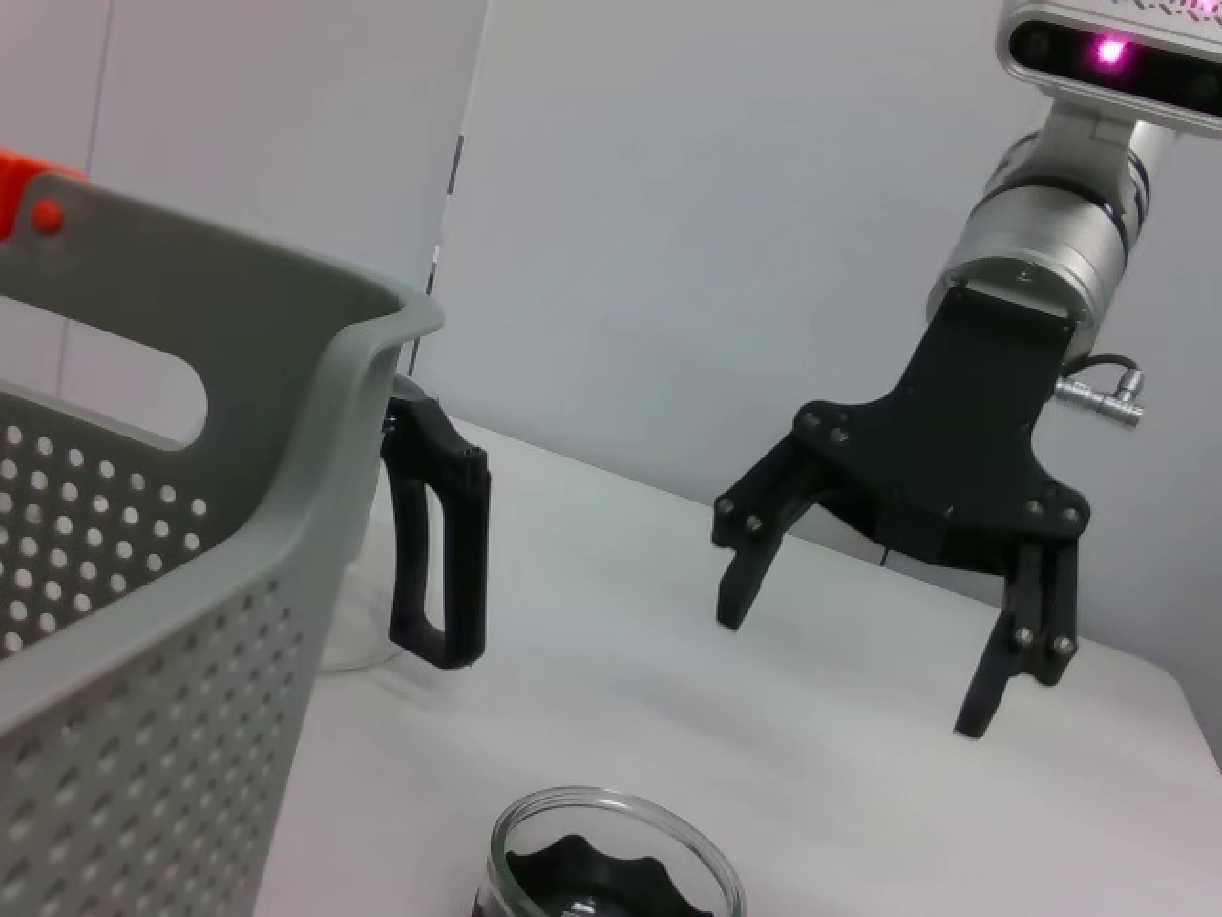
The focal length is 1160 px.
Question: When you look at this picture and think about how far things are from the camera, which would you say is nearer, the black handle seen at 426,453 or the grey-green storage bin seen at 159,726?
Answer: the grey-green storage bin

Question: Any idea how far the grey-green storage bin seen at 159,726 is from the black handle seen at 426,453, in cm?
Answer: ~26.2 centimetres

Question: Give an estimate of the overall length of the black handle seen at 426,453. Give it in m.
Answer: ~0.110 metres

